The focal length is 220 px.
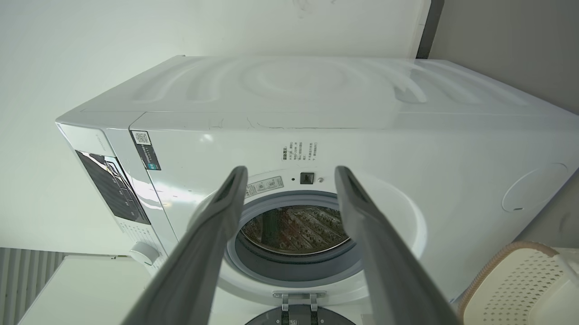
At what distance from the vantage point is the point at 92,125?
0.292m

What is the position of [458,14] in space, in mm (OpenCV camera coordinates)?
(511, -431, 632)

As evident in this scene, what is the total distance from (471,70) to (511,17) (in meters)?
0.150

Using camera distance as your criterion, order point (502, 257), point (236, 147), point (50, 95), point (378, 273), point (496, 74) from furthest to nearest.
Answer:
1. point (50, 95)
2. point (496, 74)
3. point (502, 257)
4. point (236, 147)
5. point (378, 273)

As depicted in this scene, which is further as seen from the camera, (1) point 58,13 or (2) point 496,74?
(1) point 58,13

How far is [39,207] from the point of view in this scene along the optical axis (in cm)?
109.3

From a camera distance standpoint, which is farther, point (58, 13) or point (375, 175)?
point (58, 13)

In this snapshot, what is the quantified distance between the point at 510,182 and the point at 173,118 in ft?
1.759

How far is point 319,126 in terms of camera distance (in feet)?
0.968

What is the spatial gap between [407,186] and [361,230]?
12.32 inches

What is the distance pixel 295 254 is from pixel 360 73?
52.7 centimetres

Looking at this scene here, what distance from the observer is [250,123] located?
30.0cm

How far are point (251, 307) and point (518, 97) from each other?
793 mm

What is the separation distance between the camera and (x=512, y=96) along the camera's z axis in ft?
1.374

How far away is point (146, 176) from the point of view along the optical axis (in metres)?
0.333

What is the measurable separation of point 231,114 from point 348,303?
58.3cm

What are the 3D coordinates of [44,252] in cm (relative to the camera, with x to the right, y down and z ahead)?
(-149.7, 57.9, 127.5)

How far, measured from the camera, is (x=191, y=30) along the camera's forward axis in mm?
729

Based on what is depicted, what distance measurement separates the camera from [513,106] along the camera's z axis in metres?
0.370

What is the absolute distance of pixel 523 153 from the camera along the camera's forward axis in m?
0.315

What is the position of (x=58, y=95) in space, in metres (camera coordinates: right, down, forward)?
(-0.877, -0.242, 0.809)

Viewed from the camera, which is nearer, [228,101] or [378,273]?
[378,273]

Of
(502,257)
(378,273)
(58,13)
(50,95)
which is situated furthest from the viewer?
(50,95)
